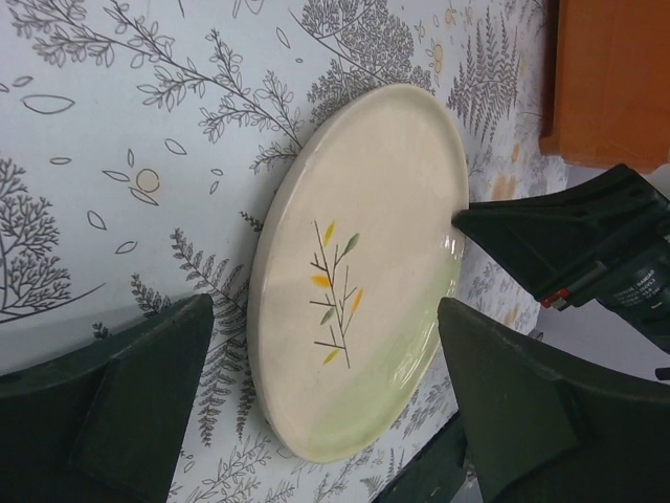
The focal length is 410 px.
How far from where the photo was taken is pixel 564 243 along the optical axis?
0.28 meters

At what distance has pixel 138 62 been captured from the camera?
116 mm

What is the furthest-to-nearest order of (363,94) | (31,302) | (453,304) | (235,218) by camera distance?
1. (363,94)
2. (235,218)
3. (453,304)
4. (31,302)

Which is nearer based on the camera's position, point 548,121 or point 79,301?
point 79,301

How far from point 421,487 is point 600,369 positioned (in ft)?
1.28

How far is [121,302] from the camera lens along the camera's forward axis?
127mm

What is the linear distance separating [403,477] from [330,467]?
142 millimetres

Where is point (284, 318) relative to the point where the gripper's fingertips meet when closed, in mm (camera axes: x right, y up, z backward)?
(-17, -9, -28)

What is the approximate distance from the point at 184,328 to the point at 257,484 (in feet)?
0.39

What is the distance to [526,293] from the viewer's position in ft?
2.00

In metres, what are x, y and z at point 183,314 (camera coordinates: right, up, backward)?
(-0.043, -0.018, -0.123)

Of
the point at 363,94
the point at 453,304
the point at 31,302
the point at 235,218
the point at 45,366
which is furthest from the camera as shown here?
the point at 363,94

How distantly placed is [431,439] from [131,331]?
15.49 inches

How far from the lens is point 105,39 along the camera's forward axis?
108mm

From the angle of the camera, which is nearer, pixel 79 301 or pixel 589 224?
pixel 79 301

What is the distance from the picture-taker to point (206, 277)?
151 millimetres

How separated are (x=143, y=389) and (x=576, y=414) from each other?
0.09m

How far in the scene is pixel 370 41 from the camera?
0.20 m

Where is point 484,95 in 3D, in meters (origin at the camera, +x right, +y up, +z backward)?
(0.124, 0.125, -0.321)

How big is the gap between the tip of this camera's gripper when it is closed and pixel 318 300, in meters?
0.04

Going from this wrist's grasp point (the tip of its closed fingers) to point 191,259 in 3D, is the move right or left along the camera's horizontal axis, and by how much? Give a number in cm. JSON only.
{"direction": "left", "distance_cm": 4.6}

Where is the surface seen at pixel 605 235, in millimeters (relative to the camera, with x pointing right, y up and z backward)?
(182, 13, -265)

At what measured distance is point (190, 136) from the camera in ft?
0.44

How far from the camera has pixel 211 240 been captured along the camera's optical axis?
0.15 meters

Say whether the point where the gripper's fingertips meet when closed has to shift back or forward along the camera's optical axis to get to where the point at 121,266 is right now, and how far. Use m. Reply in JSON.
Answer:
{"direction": "back", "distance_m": 0.024}

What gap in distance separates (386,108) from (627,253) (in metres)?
0.19
